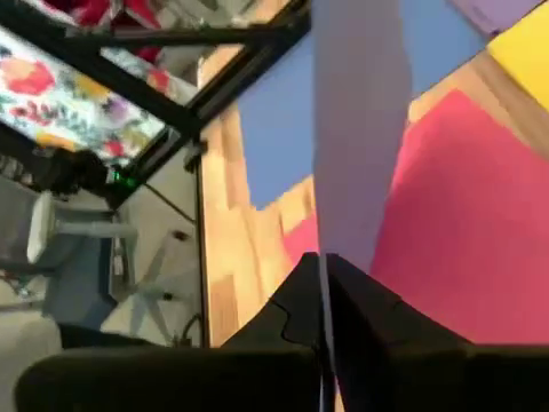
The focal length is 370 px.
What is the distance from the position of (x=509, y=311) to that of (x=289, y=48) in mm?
459

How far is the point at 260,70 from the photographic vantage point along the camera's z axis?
0.58 metres

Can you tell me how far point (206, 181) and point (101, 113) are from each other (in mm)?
2079

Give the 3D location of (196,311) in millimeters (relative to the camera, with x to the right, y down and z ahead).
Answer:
(-101, 137, 484)

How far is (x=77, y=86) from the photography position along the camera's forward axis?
2.16 meters

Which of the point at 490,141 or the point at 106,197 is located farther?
the point at 106,197

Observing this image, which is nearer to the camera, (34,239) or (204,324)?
(204,324)

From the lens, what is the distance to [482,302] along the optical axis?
0.846 ft

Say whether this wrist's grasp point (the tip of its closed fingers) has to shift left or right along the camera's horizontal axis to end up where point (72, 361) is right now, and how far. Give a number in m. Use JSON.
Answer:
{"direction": "left", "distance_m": 0.034}

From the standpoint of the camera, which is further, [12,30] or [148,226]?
[148,226]

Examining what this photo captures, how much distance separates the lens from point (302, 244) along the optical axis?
0.40m

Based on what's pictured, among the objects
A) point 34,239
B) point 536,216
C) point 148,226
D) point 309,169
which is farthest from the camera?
point 148,226

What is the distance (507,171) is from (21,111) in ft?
8.40

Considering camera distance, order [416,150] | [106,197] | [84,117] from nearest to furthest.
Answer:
[416,150]
[106,197]
[84,117]

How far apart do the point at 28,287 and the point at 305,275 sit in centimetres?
192.3

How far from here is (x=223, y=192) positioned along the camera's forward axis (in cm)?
54.1

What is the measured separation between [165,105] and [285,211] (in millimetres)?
313

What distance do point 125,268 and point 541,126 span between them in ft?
5.03

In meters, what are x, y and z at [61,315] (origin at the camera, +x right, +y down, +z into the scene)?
(-0.827, 0.425, 1.465)

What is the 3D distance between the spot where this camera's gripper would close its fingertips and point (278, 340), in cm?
5.3

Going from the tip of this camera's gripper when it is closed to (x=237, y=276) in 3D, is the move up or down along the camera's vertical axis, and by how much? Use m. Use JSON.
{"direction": "down", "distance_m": 0.067}

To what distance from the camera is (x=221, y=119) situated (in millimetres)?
625

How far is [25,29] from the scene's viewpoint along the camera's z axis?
1.604 ft

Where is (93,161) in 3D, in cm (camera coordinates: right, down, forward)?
(-35.2, -8.6, 73.6)

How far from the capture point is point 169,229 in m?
1.84

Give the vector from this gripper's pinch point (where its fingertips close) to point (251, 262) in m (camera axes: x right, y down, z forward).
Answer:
(-0.043, 0.049, 0.339)

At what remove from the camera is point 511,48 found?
30.6 cm
